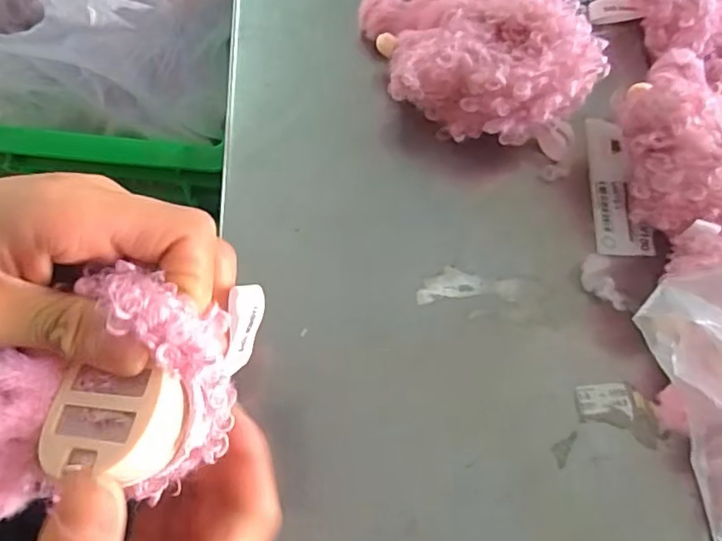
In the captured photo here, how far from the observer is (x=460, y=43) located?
288mm

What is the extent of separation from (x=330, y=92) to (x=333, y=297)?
120mm

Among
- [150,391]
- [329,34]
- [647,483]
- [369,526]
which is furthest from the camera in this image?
[329,34]

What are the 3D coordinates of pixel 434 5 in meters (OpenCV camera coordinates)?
(0.038, -0.140, 0.314)

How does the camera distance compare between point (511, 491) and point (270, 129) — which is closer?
point (511, 491)

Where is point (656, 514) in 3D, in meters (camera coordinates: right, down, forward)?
(0.140, 0.117, 0.285)

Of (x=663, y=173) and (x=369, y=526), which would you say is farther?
(x=663, y=173)

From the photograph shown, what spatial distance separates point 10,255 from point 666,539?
0.31 m

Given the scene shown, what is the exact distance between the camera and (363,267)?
30.0 centimetres

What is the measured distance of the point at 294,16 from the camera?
0.34 m

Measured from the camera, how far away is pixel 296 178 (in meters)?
0.30

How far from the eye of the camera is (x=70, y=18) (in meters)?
0.27

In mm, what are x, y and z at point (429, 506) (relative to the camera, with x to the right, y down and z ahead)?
(32, 111, 268)

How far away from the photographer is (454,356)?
291 mm

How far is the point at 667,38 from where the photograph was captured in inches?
13.40

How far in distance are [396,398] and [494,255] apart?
0.09 meters

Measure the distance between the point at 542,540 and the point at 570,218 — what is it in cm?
16.5

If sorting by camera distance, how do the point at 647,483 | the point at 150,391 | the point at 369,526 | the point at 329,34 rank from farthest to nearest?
the point at 329,34 > the point at 647,483 > the point at 369,526 > the point at 150,391

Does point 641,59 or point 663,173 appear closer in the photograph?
point 663,173

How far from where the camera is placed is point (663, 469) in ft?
0.96

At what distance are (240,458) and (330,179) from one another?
0.16m

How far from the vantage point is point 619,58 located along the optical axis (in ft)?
1.20

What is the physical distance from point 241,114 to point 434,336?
16.0 centimetres
